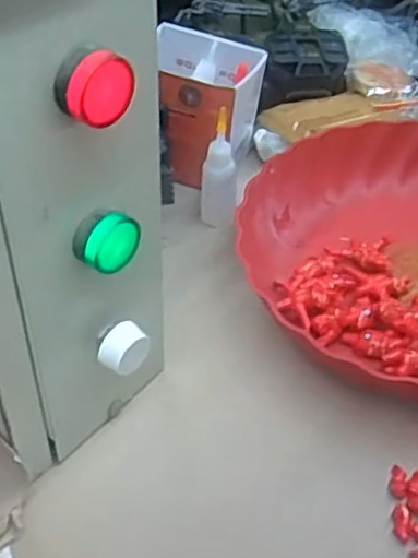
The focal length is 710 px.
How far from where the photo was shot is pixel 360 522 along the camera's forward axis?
384 millimetres

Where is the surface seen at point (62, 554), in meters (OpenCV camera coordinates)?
(-0.072, 0.134, 0.361)

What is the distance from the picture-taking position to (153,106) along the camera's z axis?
0.314 metres

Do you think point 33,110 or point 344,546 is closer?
point 33,110

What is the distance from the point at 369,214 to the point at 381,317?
0.119 meters

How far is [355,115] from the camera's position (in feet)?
1.941

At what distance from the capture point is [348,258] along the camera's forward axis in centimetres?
50.7

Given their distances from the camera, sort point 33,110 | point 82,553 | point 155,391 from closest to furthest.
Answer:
point 33,110 < point 82,553 < point 155,391

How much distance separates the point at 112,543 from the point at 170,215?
0.816ft

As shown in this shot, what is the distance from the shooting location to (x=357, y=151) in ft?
1.795

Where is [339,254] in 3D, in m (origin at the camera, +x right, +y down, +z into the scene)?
(0.094, -0.018, 0.507)

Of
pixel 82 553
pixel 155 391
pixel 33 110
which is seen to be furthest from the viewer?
pixel 155 391

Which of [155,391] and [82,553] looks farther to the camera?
[155,391]

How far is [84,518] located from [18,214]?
17.8 centimetres

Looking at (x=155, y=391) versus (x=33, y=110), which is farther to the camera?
(x=155, y=391)

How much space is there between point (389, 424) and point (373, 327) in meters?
0.064

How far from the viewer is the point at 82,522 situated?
0.373 meters

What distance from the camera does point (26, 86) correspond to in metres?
0.252

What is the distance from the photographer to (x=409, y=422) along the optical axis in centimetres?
42.6

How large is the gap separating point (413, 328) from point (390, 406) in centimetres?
5.2

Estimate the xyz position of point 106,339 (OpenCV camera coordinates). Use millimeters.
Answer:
(-51, 29, 359)

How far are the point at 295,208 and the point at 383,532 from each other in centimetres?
25.0

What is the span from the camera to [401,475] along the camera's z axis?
0.395 meters
